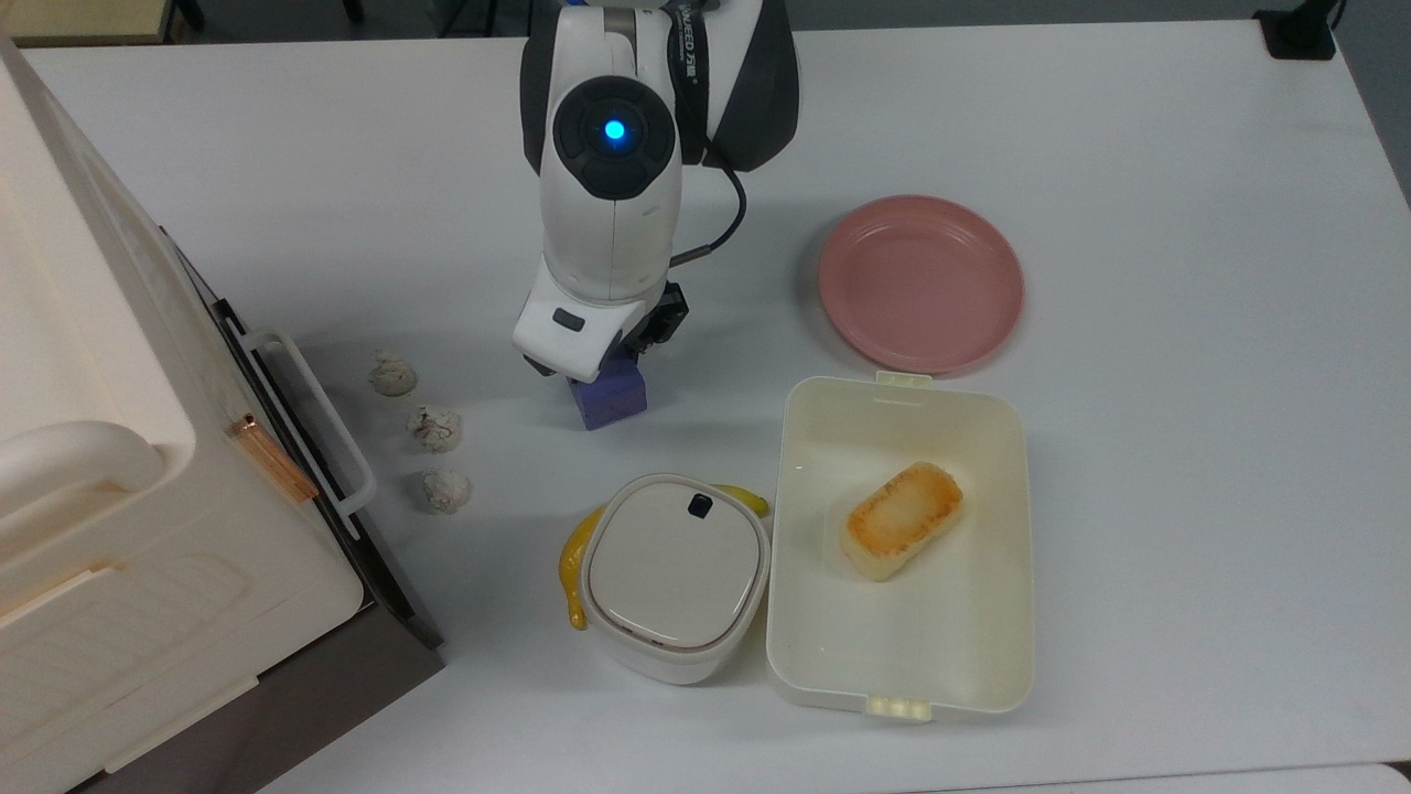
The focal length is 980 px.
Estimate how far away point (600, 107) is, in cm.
55.1
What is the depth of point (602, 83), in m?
0.555
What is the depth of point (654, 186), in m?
0.557
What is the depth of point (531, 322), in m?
0.665
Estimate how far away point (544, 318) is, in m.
0.665
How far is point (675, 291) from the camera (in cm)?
80.4
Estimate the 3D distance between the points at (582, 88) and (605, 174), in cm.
5.3
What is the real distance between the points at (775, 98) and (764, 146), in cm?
3.1
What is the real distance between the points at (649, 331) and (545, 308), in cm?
18.7
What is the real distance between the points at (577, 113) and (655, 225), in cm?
7.9
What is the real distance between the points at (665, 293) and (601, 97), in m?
0.271
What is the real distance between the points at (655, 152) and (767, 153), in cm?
12.7
